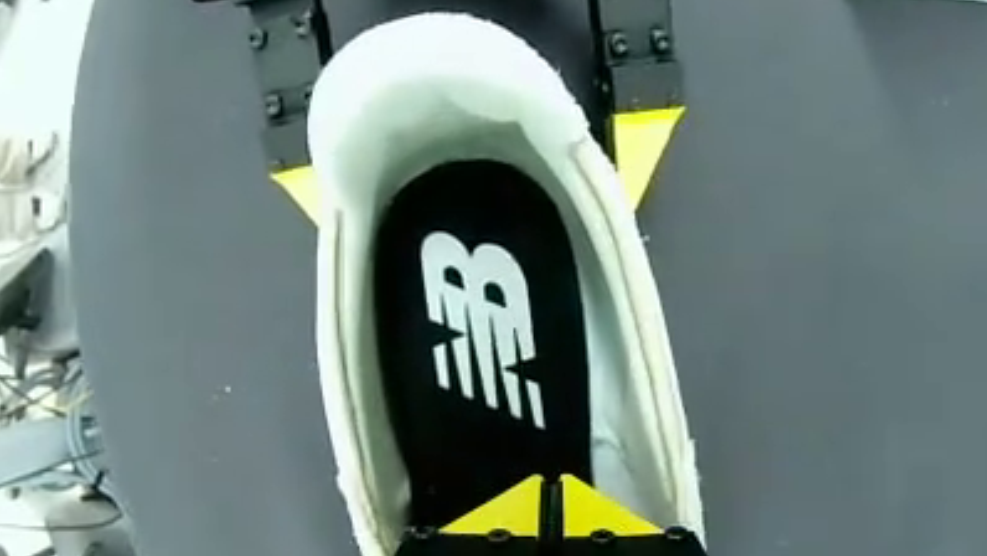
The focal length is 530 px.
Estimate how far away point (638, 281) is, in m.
0.10
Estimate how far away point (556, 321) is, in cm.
14.7
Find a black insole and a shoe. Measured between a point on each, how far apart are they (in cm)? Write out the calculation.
Black insole: at (477, 271), depth ≈ 14.5 cm
Shoe: at (492, 326), depth ≈ 14.6 cm
Offset in the image plane ≈ 1.6 cm
Depth offset = 14.6 - 14.5 = 0.1 cm
Total distance = √(offset in the image plane² + depth offset²) = √(1.6² + 0.1²) = 1.6 cm
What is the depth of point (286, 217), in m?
0.19
